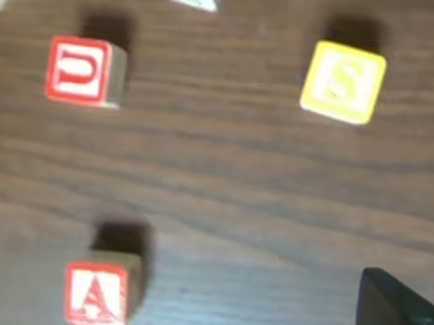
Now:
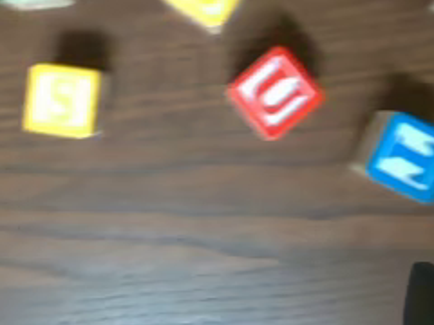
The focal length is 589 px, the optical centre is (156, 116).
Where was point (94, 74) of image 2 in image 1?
[382, 61]
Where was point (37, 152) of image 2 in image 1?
[287, 132]
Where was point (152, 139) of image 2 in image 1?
[413, 139]
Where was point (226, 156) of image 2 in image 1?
out of view
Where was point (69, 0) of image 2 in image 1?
out of view
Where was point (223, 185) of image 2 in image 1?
out of view
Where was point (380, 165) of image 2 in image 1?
out of view
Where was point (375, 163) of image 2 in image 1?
out of view
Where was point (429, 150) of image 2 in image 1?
out of view
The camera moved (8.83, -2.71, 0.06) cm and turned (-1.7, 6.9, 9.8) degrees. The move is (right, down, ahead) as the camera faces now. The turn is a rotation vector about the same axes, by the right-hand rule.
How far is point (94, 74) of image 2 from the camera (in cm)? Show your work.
Match in image 1: (382, 61)
Lens distortion: small
Without the rotation = (382, 61) rotated by (1.7, -6.9, -9.8) degrees = (291, 15)
Disparity in x = 291 - 94 = 197 px
Pixels from centre = 291 - 156 = 135 px
Depth = (focal length * move right - pixels from centre * move ahead) / disparity = (589 * 8.83 - 135 * 0.06) / 197 = (5200.87 - 8.1) / 197 = 5192.77 / 197 = 26.4 cm
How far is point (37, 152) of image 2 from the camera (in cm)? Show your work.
Match in image 1: (287, 132)
Lens distortion: small
Without the rotation = (287, 132) rotated by (1.7, -6.9, -9.8) degrees = (214, 98)
Disparity in x = 214 - 37 = 177 px
Pixels from centre = 214 - 156 = 58 px
Depth = (focal length * move right - pixels from centre * move ahead) / disparity = (589 * 8.83 - 58 * 0.06) / 177 = (5200.87 - 3.48) / 177 = 5197.39 / 177 = 29.4 cm
